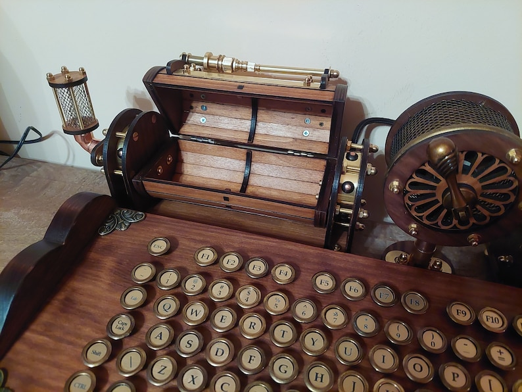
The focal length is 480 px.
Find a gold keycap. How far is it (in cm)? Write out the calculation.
Pixel: (251, 360)
Edge pixels: (237, 356), (265, 364)
Apparent size = sqrt((265 - 237)**2 + (364 - 356)**2) = 29 px
Real size ~ 1.8 cm
Depth = focal length * real size / apparent size = 480 * 1.8 / 29 = 29.8 cm
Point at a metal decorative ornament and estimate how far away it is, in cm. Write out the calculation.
Pixel: (120, 220)
Edge pixels: (98, 230), (143, 212)
Apparent size = sqrt((143 - 98)**2 + (230 - 212)**2) = 48 px
Real size ~ 3.9 cm
Depth = focal length * real size / apparent size = 480 * 3.9 / 48 = 39.0 cm
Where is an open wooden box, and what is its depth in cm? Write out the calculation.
Pixel: (247, 152)
Edge pixels: (152, 98), (332, 177)
Apparent size = sqrt((332 - 152)**2 + (177 - 98)**2) = 197 px
Real size ~ 16.7 cm
Depth = focal length * real size / apparent size = 480 * 16.7 / 197 = 40.7 cm
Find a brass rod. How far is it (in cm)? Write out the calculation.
Pixel: (249, 66)
Edge pixels: (179, 57), (338, 74)
Apparent size = sqrt((338 - 179)**2 + (74 - 57)**2) = 160 px
Real size ~ 13.0 cm
Depth = focal length * real size / apparent size = 480 * 13.0 / 160 = 39.0 cm
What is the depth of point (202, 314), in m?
0.327
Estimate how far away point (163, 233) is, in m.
0.384
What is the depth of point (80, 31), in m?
0.463
